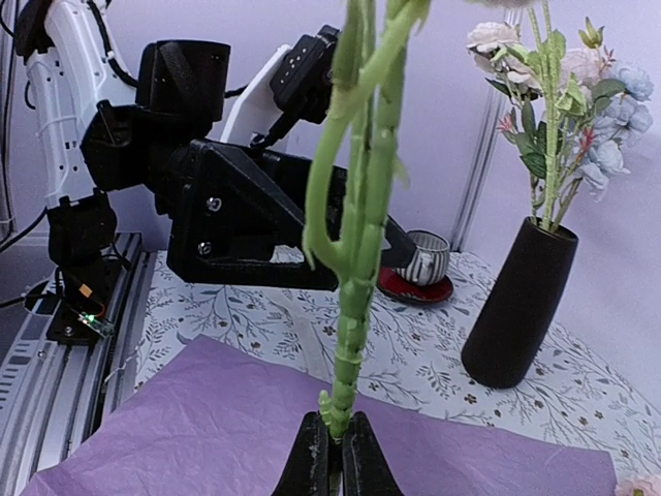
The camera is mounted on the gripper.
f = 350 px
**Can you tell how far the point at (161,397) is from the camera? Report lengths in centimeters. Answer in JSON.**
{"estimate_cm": 30.6}

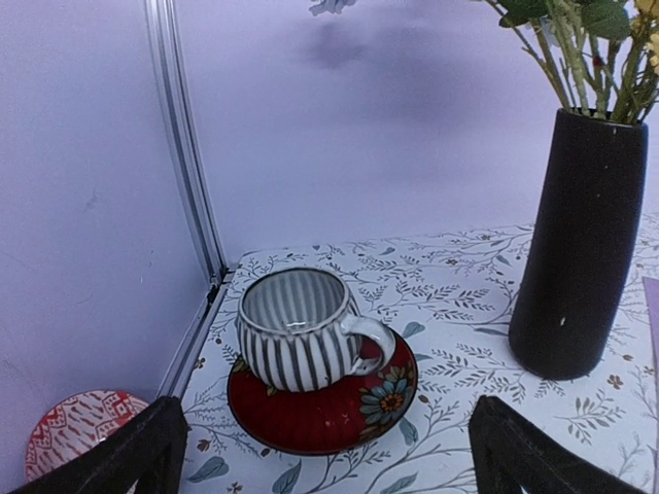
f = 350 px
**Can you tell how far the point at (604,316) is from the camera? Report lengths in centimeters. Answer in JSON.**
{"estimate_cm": 20.8}

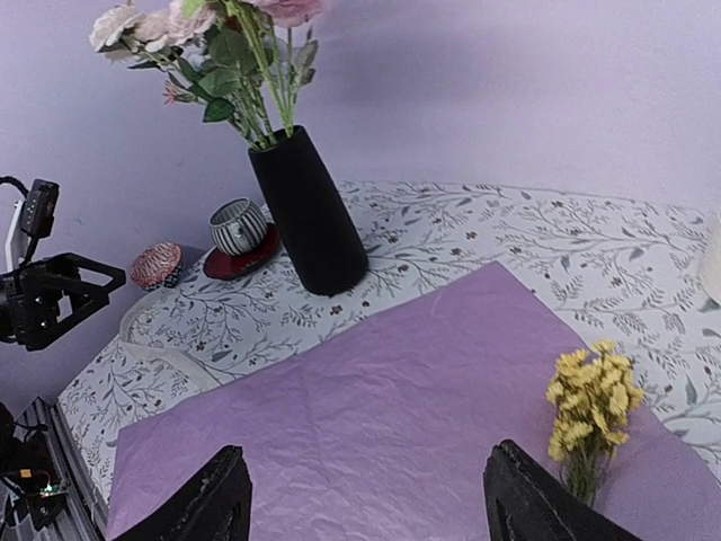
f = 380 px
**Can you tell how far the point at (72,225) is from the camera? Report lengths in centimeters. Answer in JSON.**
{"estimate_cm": 56.5}

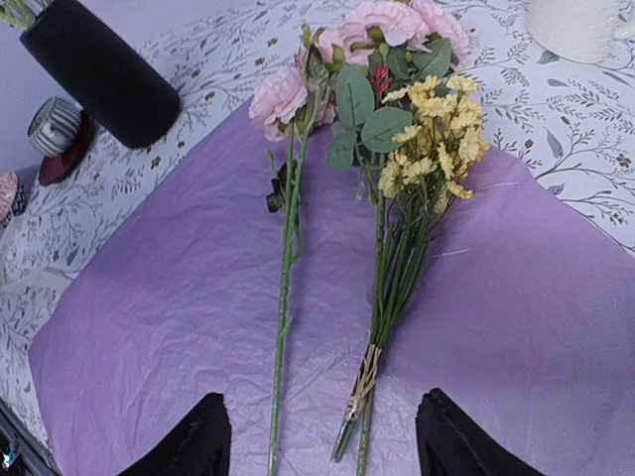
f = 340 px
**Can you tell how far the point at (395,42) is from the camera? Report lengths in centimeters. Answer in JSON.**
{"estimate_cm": 23.0}

